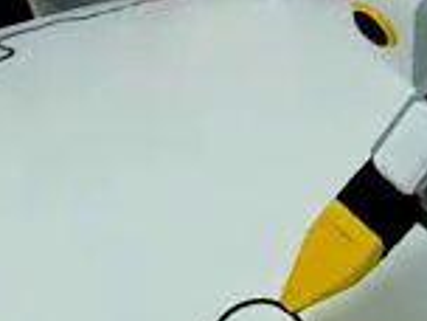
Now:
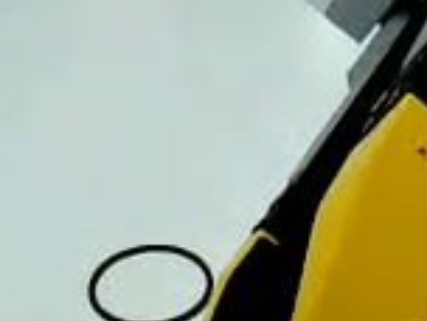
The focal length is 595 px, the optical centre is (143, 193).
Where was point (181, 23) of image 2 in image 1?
[302, 110]
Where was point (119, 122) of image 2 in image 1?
[247, 201]
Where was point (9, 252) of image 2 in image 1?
[152, 307]
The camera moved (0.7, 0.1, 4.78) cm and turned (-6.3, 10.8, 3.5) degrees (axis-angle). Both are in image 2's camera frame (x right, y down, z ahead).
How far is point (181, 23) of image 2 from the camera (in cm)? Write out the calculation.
Same point in image 1: (302, 110)
Lens distortion: too large to triangulate
Estimated depth ≈ 47.0 cm
